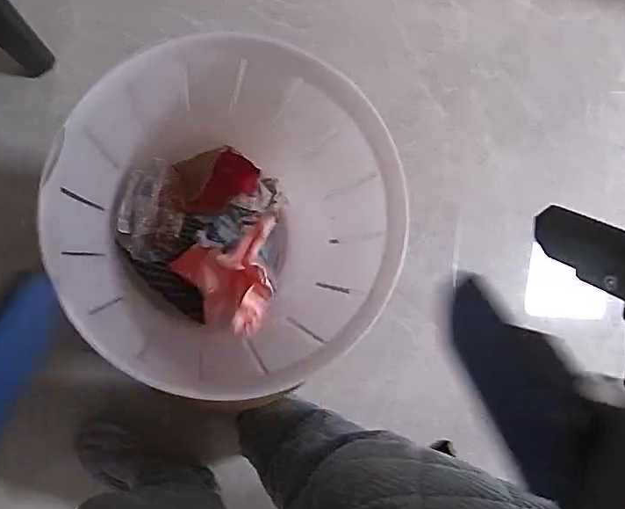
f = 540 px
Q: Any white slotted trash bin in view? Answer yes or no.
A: yes
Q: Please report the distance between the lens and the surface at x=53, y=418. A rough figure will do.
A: 82 centimetres
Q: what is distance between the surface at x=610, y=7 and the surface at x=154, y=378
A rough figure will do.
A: 132 centimetres
